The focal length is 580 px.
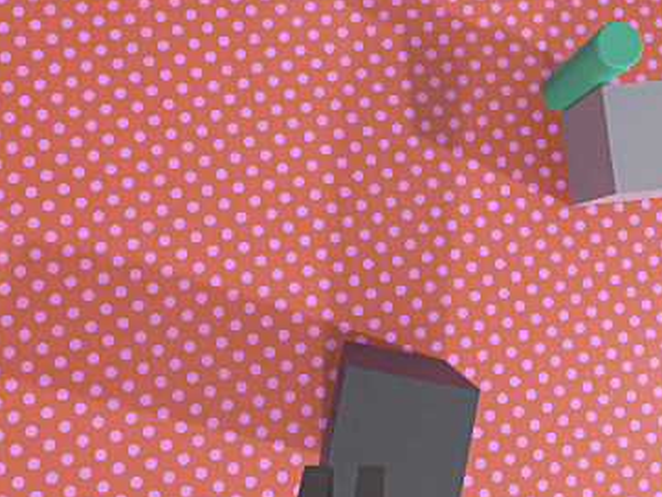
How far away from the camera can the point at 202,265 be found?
301 mm

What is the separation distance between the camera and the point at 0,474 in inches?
11.76

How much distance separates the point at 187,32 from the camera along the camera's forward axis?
1.003 feet

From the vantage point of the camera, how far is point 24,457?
299mm

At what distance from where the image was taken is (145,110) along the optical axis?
0.304 meters

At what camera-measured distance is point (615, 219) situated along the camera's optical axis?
0.298 meters

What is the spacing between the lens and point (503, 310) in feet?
0.974

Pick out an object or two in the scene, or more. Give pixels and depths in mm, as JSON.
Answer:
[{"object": "block", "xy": [400, 437], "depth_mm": 218}, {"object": "cylinder", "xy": [593, 65], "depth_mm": 241}]

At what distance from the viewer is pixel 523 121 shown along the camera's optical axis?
0.987 ft

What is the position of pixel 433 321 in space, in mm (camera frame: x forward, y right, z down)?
(297, 54, 38)

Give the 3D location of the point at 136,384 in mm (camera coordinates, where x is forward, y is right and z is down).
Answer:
(299, -94, 66)
